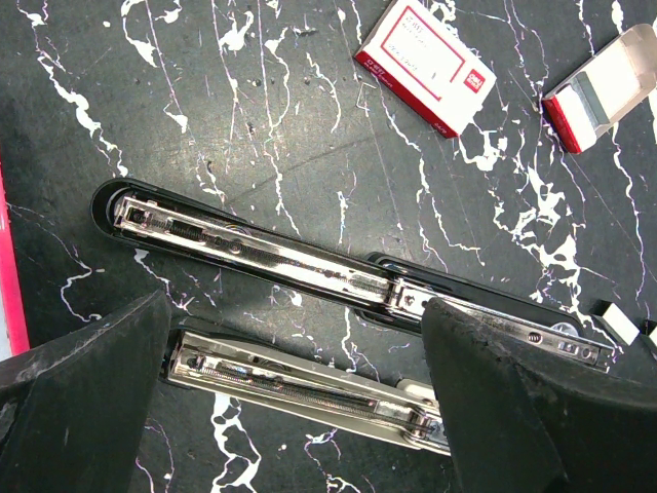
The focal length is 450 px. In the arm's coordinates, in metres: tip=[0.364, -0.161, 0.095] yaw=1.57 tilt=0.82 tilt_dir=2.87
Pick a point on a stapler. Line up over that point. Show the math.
Stapler: pixel (282, 257)
Spot straight below the gripper: (260, 278)
Gap right in the image: about 0.010 m
Gap up in the image: about 0.009 m
Image right, in the arm's axes = (cos(yaw), sin(yaw)) = (cos(1.57), sin(1.57)) = (0.001, 1.000)
Image up, in the arm's axes = (-sin(yaw), cos(yaw)) = (-1.000, 0.001)
Move = gap right * image right + gap up * image up = 0.010 * (0.001, 1.000) + 0.009 * (-1.000, 0.001) = (-0.009, 0.010) m
Goal = tip + move = (0.364, -0.161) + (-0.009, 0.010) = (0.355, -0.151) m
Distance to move = sqrt((-0.009)^2 + 0.010^2) = 0.013 m
Lined up already (within 0.02 m)? 0.013 < 0.02, so yes
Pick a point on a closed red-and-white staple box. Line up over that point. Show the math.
Closed red-and-white staple box: pixel (426, 67)
Spot straight below the gripper: (260, 278)
Gap right in the image: about 0.088 m
Gap up in the image: about 0.103 m
Image right, in the arm's axes = (cos(yaw), sin(yaw)) = (cos(1.57), sin(1.57)) = (0.001, 1.000)
Image up, in the arm's axes = (-sin(yaw), cos(yaw)) = (-1.000, 0.001)
Move = gap right * image right + gap up * image up = 0.088 * (0.001, 1.000) + 0.103 * (-1.000, 0.001) = (-0.103, 0.088) m
Goal = tip + move = (0.364, -0.161) + (-0.103, 0.088) = (0.261, -0.073) m
Distance to move = sqrt((-0.103)^2 + 0.088^2) = 0.135 m
Lined up already (within 0.02 m)? 0.135 >= 0.02, so no
